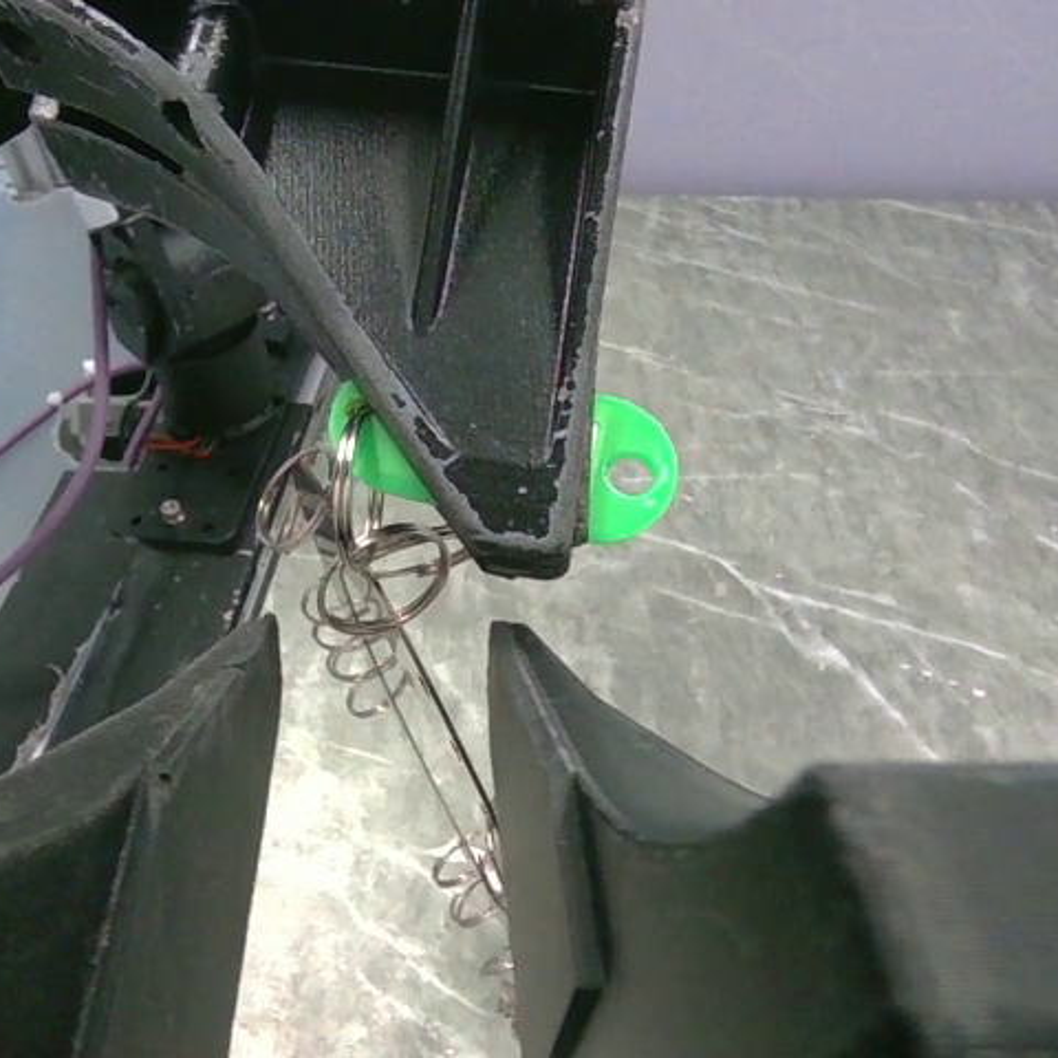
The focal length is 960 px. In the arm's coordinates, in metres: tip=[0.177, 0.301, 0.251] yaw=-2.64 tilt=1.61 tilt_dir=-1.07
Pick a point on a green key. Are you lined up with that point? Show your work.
Green key: pixel (629, 435)
Going straight down, the gripper lands at: (456, 1056)
Error right in the picture ≈ 0.037 m
Error up in the picture ≈ 0.011 m
Picture right, in the arm's axes = (cos(yaw), sin(yaw)) = (cos(-2.64), sin(-2.64)) = (-0.877, -0.481)
Picture up, in the arm's axes = (-sin(yaw), cos(yaw)) = (0.481, -0.877)
Move = error right × picture right + error up × picture up = 0.037 × (-0.877, -0.481) + 0.011 × (0.481, -0.877) = (-0.027, -0.027) m
Target = tip + move = (0.177, 0.301) + (-0.027, -0.027) = (0.150, 0.274) m
Length of the move = √((-0.027)² + (-0.027)²) = 0.038 m
Lined up (within 0.02 m)? 0.038 ≥ 0.02, so no
